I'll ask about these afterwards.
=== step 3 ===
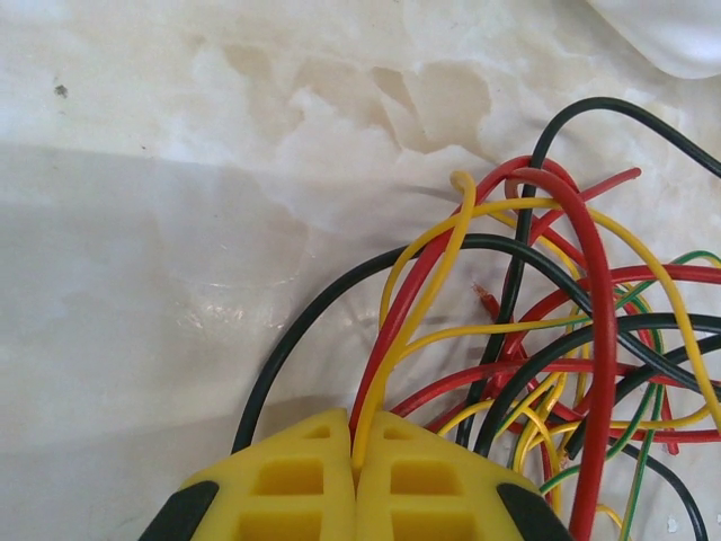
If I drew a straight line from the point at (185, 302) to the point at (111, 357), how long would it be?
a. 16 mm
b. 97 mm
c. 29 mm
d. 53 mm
a
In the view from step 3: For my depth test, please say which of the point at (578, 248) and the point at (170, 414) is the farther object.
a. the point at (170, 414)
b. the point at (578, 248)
b
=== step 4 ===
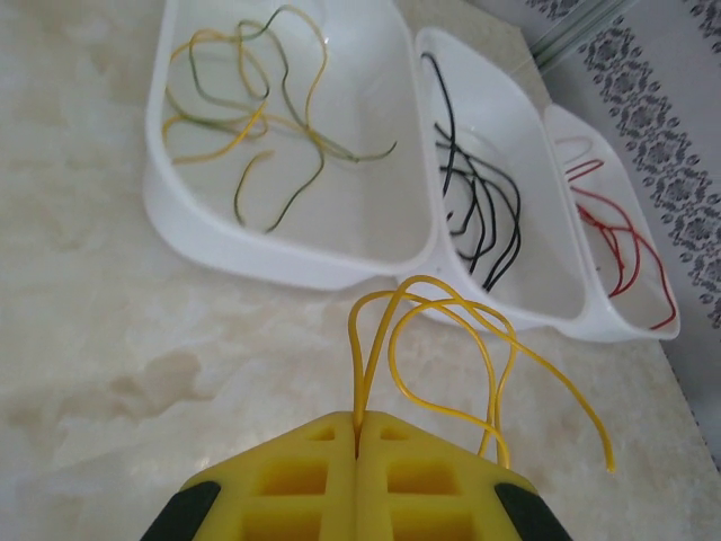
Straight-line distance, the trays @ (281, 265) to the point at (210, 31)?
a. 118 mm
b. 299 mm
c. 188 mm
c
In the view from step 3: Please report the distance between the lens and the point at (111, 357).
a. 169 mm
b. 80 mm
b
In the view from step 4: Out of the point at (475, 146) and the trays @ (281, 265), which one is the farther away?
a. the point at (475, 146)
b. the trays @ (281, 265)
a
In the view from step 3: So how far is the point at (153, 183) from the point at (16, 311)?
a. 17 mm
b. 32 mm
b
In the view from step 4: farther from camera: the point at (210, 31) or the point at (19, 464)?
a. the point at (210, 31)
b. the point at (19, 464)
a
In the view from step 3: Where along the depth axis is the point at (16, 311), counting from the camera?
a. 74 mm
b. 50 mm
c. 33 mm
a
